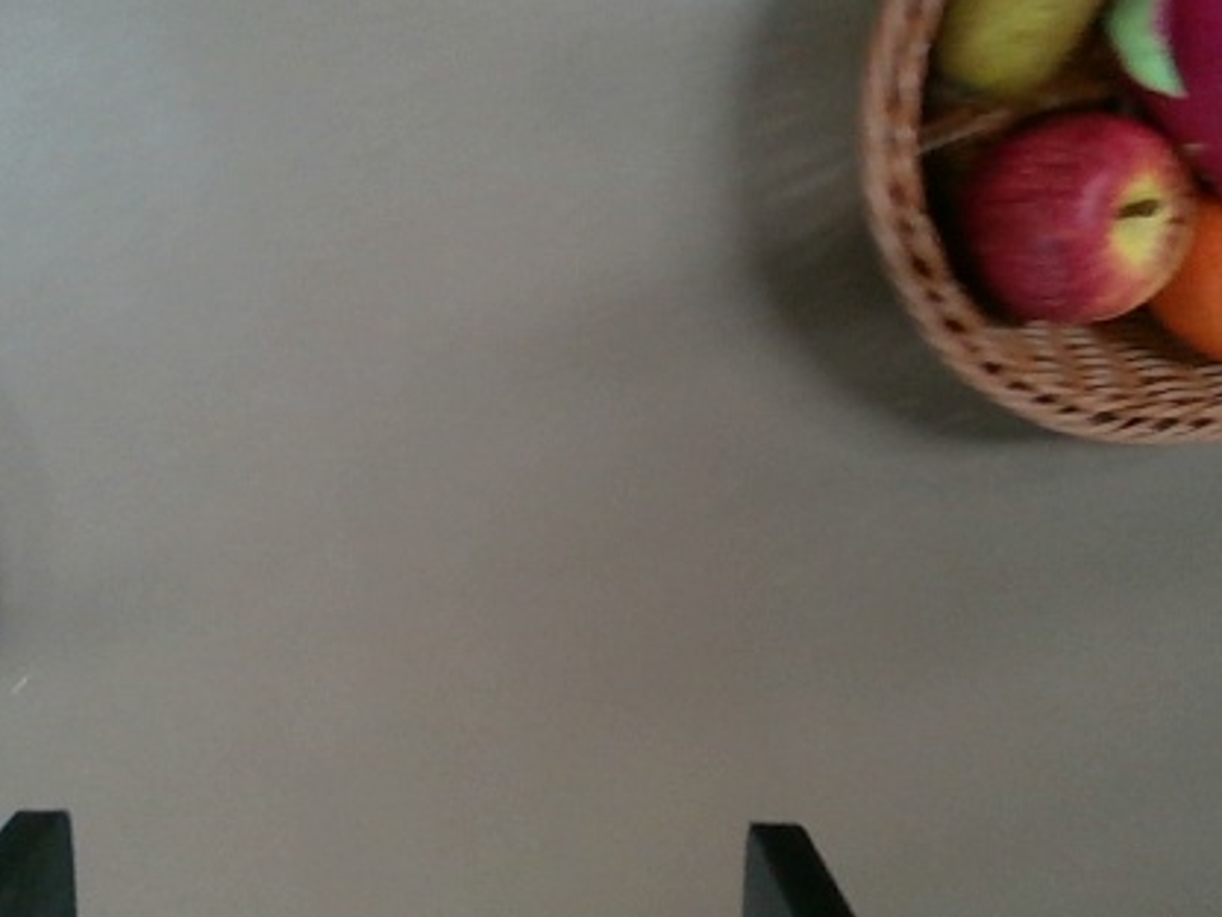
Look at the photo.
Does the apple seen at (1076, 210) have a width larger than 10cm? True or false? False.
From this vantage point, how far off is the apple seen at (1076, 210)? 36cm.
